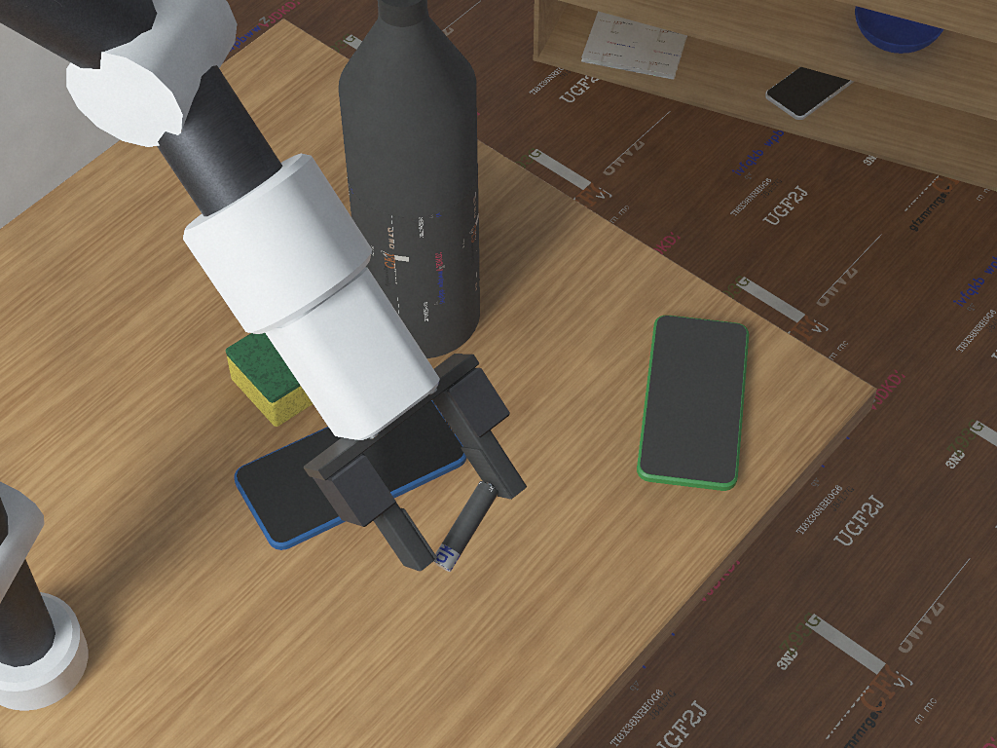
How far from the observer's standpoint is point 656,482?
47.95 inches

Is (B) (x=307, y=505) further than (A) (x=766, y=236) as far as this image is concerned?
No

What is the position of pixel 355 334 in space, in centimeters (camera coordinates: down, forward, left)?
(-1.7, 77.5, 6.3)

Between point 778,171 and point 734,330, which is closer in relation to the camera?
point 734,330

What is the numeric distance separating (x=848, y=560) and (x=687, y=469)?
1004mm

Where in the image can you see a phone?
(693, 403)

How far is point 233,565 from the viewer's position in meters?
1.182

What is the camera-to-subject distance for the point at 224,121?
75.5 cm

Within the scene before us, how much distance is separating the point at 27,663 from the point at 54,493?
15.4cm

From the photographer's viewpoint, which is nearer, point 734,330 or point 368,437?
point 368,437

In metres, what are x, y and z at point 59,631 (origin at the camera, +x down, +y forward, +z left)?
(0.162, 1.113, 0.277)

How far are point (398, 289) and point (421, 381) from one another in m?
0.440

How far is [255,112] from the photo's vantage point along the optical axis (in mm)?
1432

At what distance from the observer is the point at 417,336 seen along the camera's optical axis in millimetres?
1262

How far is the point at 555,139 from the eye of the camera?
2581 mm

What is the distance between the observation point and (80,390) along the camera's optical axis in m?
1.268

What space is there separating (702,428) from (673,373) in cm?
5.1

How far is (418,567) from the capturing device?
0.803 metres
